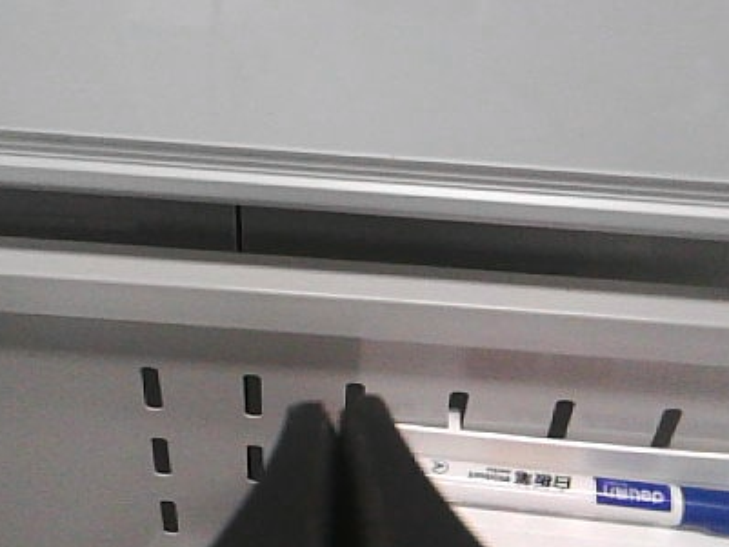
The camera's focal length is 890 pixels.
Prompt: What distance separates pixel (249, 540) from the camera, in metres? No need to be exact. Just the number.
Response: 0.08

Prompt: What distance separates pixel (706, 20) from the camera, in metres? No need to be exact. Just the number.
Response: 0.25

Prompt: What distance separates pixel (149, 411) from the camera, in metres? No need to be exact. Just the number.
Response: 0.38

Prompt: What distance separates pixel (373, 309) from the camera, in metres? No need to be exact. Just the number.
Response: 0.32

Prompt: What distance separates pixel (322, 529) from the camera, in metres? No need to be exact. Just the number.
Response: 0.08

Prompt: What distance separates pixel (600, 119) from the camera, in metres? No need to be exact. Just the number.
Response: 0.27

